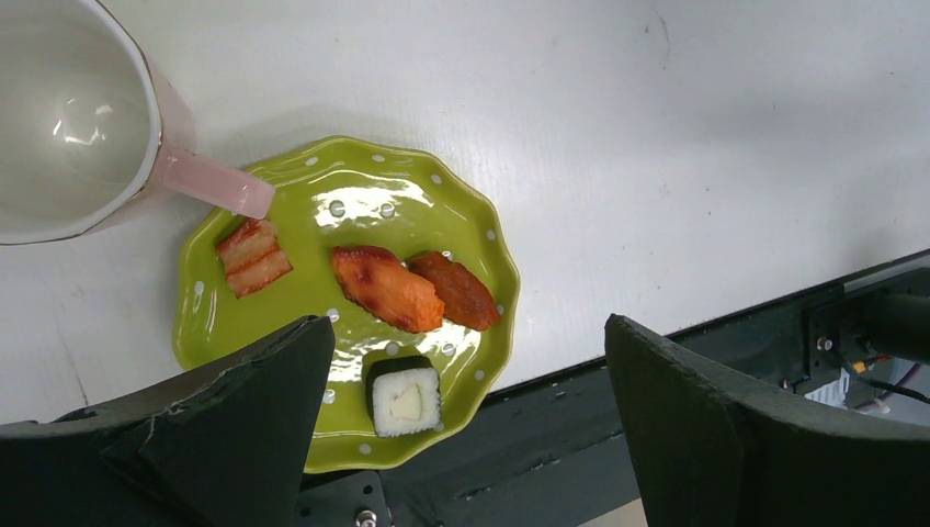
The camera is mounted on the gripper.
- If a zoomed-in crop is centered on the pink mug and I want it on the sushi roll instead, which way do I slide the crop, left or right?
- right
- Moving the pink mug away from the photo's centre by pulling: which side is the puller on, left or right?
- left
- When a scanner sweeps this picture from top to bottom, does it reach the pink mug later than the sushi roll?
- no
